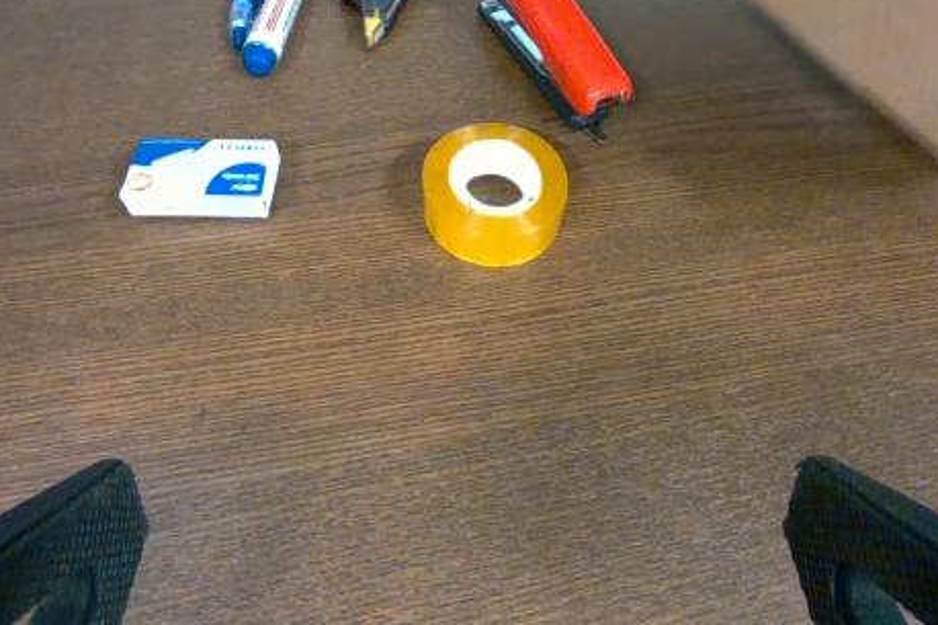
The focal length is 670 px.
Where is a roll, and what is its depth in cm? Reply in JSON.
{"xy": [488, 234], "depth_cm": 23.6}
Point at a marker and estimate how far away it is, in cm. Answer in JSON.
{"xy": [271, 31], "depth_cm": 29.3}
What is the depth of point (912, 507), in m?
0.076
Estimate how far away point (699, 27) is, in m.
0.332
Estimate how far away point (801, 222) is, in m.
0.263
